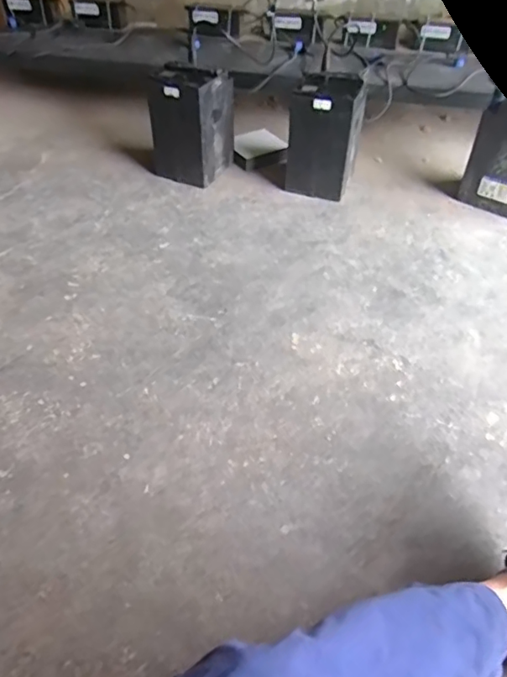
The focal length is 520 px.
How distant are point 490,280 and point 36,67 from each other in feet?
4.839

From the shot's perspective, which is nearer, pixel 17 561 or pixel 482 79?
pixel 17 561

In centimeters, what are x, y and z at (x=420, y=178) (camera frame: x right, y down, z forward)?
(45.0, -43.2, 141.6)

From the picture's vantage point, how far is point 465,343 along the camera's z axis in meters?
1.004

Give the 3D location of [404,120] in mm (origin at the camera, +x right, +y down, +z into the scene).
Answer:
(473, -683, 1645)

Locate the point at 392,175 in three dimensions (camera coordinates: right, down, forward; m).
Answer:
(0.375, -0.438, 1.415)

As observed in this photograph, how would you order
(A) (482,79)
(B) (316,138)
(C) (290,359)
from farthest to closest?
(A) (482,79) > (B) (316,138) > (C) (290,359)

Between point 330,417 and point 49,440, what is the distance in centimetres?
45.6

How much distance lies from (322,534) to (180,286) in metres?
0.589

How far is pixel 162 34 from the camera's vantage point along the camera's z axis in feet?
5.688

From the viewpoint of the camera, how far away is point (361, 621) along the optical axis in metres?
0.476

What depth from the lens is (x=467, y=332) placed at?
3.368 ft

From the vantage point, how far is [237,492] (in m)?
0.782

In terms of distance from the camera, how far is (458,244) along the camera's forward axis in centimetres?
121.3

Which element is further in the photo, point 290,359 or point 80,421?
point 290,359

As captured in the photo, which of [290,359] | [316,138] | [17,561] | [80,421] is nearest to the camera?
[17,561]

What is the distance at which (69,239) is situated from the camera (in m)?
1.220

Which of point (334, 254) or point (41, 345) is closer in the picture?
point (41, 345)

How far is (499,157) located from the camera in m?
1.236

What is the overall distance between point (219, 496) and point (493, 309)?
683 millimetres

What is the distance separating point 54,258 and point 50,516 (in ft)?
2.065

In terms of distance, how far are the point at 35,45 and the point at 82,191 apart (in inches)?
24.57

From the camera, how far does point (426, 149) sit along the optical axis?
154.0 cm
